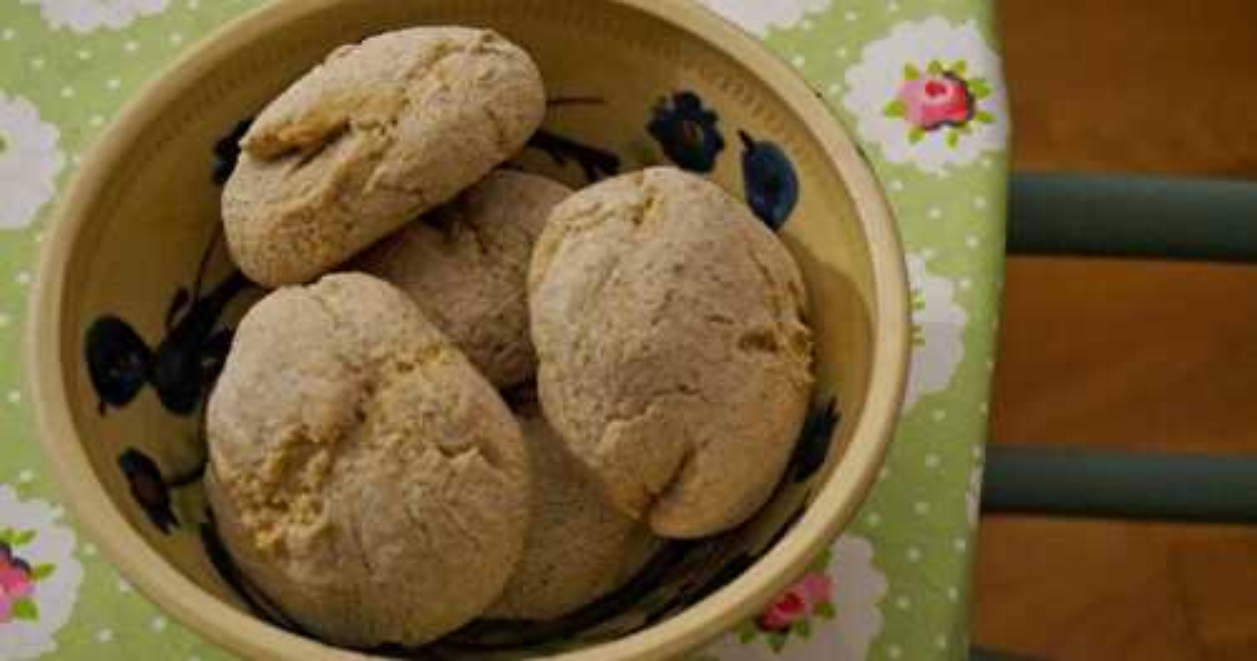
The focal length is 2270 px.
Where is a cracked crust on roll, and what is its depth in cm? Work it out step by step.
Position in the image: (672, 348)
Edge pixels: (627, 177), (717, 531)
Apparent size = √((717 − 627)² + (531 − 177)²) = 365 px
Actual size ≈ 9.8 cm
Depth = focal length × actual size / apparent size = 2270 × 9.8 / 365 = 60.9 cm
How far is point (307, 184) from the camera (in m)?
0.634
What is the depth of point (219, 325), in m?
0.672
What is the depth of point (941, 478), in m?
0.674
